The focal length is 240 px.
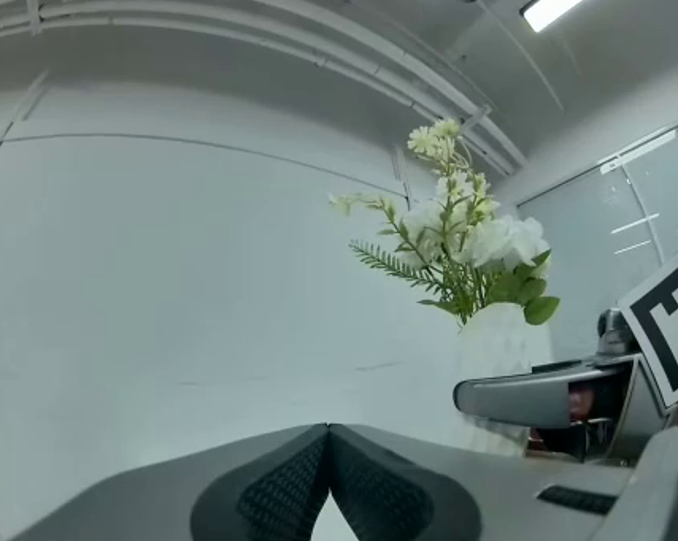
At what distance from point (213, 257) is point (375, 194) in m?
1.154

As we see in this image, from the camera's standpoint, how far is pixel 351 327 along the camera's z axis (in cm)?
118.8

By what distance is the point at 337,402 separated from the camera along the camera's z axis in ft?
3.295

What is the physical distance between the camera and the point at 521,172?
2.276 meters

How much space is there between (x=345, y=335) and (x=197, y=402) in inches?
28.55

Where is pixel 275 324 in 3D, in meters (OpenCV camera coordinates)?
(-0.281, 0.236, 1.017)

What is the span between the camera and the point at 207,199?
107.7cm

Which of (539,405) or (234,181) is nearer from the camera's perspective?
(539,405)

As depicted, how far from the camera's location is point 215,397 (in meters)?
0.789

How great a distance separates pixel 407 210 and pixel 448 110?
0.946 meters

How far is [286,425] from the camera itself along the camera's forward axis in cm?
86.4

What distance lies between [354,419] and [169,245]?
117.0 cm

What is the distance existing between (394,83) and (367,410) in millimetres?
2080

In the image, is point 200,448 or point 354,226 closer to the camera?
point 200,448

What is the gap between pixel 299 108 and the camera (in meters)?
1.655

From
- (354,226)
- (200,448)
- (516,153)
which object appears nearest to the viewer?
(200,448)

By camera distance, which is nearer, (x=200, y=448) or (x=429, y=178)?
(x=200, y=448)

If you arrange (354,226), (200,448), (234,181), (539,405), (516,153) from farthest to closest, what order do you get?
(516,153) > (354,226) > (234,181) > (200,448) > (539,405)

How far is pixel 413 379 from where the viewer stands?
1247 mm

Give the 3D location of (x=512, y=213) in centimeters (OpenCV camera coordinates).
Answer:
(193.0, -68.2, 235.9)

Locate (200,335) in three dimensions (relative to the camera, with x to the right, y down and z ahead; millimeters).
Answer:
(-556, 252, 856)

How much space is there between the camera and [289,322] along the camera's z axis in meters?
1.051

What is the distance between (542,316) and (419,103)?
203.7cm
